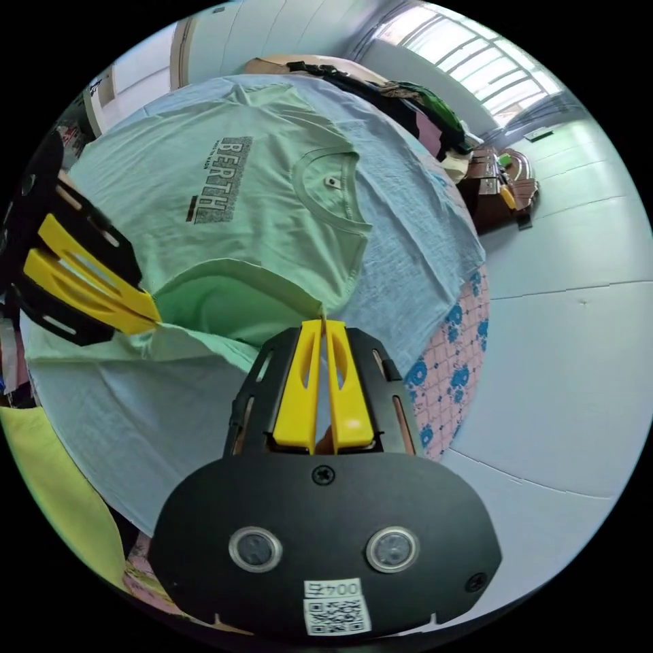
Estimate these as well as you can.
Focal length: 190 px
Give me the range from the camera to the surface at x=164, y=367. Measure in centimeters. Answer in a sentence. Relative to the camera, the surface at x=164, y=367 sits at a depth of 20.3 cm.
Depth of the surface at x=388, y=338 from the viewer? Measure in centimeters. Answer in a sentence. The scene depth at the surface at x=388, y=338 is 33.0 cm.
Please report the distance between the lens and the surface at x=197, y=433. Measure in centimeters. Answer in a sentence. Measured from the camera, the surface at x=197, y=433 is 21.5 cm away.
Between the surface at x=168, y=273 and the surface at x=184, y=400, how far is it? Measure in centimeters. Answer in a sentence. The segment joining the surface at x=184, y=400 and the surface at x=168, y=273 has a length of 18.3 cm.
